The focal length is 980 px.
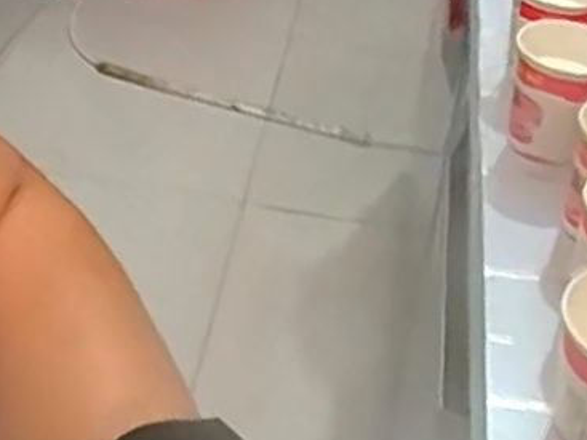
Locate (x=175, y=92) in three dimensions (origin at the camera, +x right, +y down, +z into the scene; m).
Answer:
(-0.256, -0.278, 2.126)

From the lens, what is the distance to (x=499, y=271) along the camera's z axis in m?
0.60

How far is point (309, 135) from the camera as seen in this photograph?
204.8 cm

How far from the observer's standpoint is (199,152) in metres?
2.05

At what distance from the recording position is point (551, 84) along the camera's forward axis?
64.7 cm

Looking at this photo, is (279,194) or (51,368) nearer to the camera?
(51,368)

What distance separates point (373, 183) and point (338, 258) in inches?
8.24

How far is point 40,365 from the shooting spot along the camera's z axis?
0.34 m

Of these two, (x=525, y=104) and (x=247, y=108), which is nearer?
(x=525, y=104)

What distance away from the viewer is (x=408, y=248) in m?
1.71

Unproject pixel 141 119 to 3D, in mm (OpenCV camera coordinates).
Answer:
(-329, -220, 2133)

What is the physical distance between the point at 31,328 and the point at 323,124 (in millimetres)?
1768

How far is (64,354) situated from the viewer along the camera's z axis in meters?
0.34

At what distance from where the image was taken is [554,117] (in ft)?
2.13

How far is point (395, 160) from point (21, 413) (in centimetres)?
171.3

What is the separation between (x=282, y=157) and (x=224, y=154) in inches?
4.71

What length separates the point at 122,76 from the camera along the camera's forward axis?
2.18 meters

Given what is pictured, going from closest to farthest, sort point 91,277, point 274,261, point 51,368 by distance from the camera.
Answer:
point 51,368 < point 91,277 < point 274,261

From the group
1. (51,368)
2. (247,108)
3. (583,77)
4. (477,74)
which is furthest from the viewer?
(247,108)

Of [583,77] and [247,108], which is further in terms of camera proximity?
[247,108]

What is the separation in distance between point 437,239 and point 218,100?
675mm

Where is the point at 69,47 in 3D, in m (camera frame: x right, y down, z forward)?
(-0.519, -0.401, 2.272)

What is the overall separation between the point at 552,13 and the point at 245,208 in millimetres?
1304
